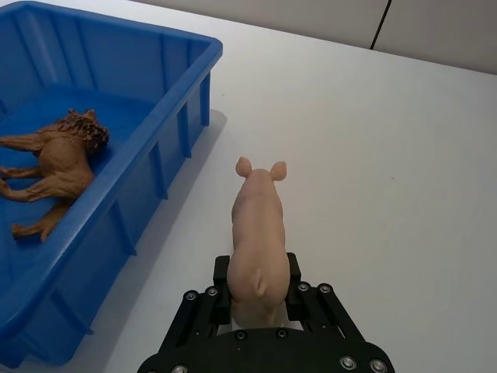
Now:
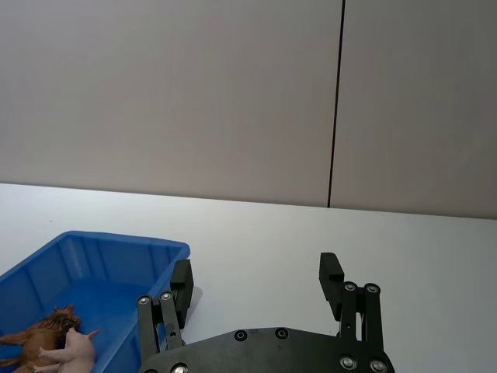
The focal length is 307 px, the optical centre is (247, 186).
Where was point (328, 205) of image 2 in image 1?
[371, 47]
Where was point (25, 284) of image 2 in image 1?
out of view
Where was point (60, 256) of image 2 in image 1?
[22, 40]
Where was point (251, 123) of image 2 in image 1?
out of view
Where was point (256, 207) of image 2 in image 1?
[283, 38]
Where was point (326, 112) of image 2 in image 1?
out of view
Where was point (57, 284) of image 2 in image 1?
[23, 82]
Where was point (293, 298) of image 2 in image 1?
[343, 137]
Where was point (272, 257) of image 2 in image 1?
[312, 92]
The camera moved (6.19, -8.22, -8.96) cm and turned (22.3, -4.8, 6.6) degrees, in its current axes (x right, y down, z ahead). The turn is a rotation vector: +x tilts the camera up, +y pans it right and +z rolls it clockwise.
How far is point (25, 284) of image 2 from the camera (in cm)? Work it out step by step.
Same point in image 1: out of view, so can't triangulate
Depth ≈ 33.5 cm
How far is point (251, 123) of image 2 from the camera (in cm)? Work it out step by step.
Same point in image 1: out of view, so can't triangulate
Depth ≈ 56.1 cm
